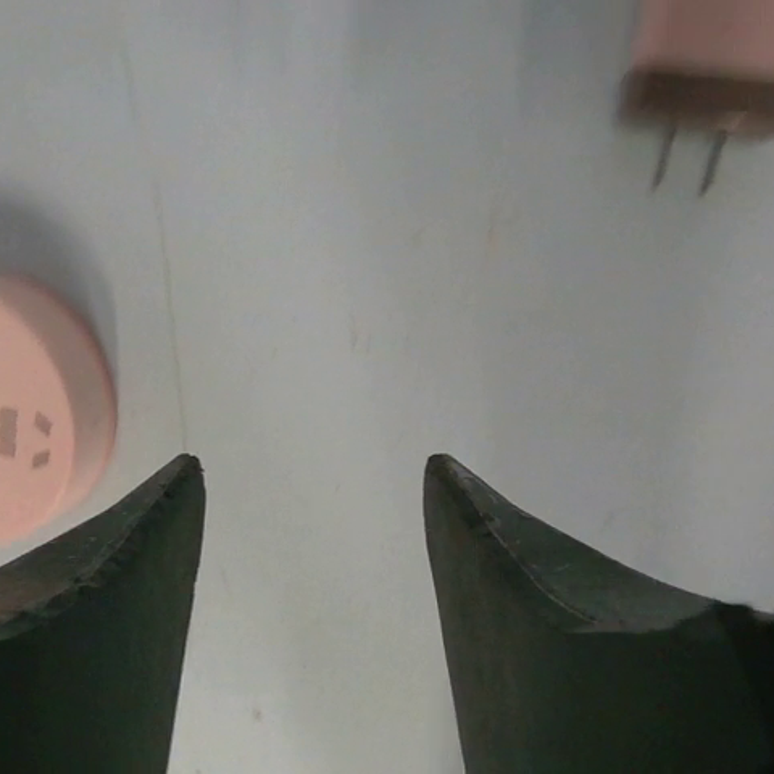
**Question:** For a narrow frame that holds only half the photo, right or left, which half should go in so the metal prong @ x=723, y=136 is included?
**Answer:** right

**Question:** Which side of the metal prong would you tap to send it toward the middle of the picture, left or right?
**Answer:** right

